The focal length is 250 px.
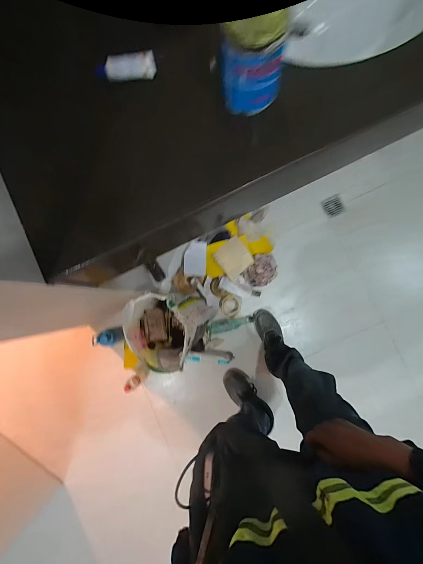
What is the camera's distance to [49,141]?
2.202 ft

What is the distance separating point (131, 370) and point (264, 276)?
83.1cm

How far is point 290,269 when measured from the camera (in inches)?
51.88

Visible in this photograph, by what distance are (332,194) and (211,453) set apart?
1282 millimetres

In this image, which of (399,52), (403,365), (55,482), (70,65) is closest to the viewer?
(399,52)

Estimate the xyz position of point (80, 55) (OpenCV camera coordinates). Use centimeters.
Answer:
(-36.3, -63.1, 70.0)

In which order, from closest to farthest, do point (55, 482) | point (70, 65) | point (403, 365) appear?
1. point (70, 65)
2. point (403, 365)
3. point (55, 482)

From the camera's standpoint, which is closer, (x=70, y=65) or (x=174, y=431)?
(x=70, y=65)

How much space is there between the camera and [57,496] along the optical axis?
4.261 feet

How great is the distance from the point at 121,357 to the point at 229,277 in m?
0.677

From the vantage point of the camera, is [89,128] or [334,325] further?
[334,325]

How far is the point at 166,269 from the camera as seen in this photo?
1.307 metres

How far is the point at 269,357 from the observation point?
1051 mm

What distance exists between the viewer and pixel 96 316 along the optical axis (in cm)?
132.4

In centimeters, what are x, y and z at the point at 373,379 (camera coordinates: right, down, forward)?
(80.6, 48.5, 125.0)

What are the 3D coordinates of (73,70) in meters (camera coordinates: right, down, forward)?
(-0.382, -0.584, 0.694)

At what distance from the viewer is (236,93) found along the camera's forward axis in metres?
0.459

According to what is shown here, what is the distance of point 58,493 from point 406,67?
2.157 meters

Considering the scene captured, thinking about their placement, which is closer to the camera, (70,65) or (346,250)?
(70,65)

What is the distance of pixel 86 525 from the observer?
1244 millimetres

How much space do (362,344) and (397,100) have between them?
105.0cm

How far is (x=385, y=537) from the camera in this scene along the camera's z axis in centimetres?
24.4

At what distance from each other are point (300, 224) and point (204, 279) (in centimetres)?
57.2
